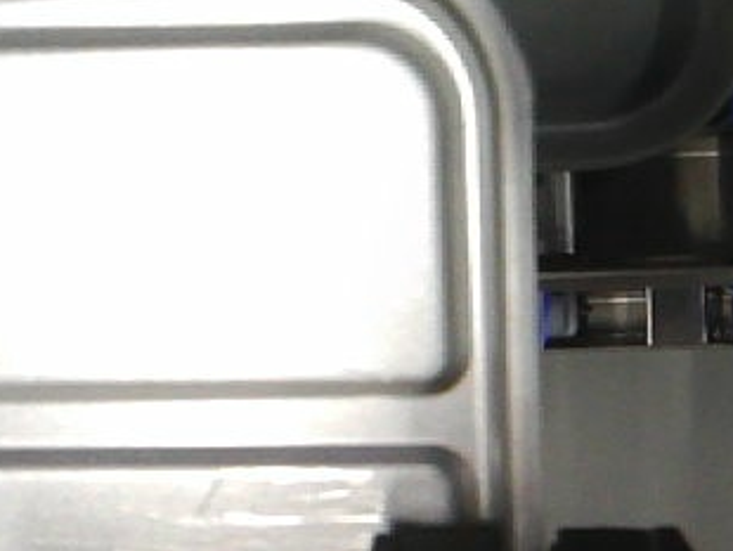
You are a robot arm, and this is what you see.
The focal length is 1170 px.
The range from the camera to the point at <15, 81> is 13.1 centimeters.
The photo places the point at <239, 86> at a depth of 12.7 centimeters.
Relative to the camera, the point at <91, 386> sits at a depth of 13.3 centimeters.
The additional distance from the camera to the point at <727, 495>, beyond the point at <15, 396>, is 79.6 centimeters.
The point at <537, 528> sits 12.0 centimeters from the camera.
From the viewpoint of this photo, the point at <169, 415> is 13.2 centimeters away.
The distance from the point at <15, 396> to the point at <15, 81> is 3.4 centimeters.
